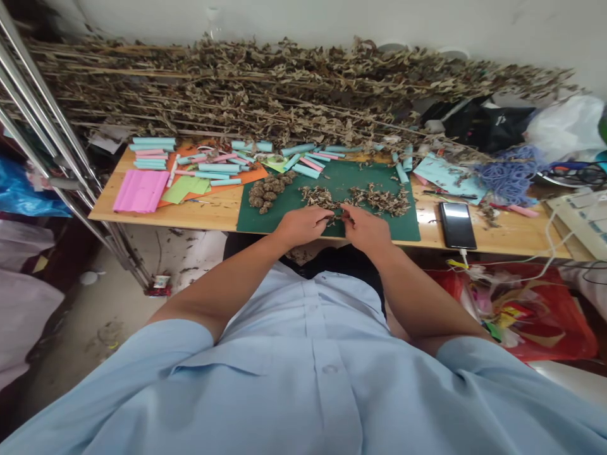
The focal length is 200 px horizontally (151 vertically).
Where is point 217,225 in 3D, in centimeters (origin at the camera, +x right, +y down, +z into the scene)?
(-20.4, -0.6, 45.7)

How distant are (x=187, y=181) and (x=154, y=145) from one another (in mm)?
157

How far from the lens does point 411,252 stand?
1345 millimetres

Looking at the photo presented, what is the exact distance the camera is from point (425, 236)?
536 mm

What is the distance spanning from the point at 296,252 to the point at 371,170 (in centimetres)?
73.7

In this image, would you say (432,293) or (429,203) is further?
(429,203)

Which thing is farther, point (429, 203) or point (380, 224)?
point (429, 203)

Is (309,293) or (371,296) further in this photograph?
(371,296)

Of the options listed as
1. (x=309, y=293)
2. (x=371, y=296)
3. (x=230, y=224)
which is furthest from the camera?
(x=371, y=296)

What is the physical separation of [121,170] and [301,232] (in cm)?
49.7

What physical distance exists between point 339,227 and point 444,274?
23.09 inches

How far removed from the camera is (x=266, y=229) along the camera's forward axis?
0.469 metres

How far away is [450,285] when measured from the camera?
0.785 metres

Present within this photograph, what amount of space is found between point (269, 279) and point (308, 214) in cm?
24.0

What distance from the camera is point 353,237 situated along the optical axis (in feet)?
1.444

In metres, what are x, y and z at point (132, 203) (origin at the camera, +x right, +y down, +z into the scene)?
(-0.387, -0.071, 0.419)

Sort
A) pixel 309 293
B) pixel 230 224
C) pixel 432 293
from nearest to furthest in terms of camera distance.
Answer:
pixel 432 293, pixel 309 293, pixel 230 224

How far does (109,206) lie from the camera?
43.0 cm

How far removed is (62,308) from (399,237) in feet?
5.246

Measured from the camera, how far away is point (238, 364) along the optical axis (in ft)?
0.642

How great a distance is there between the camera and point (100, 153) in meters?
0.530

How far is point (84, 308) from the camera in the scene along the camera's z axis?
915 millimetres

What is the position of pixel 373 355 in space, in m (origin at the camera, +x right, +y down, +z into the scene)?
(0.072, 0.179, 0.217)
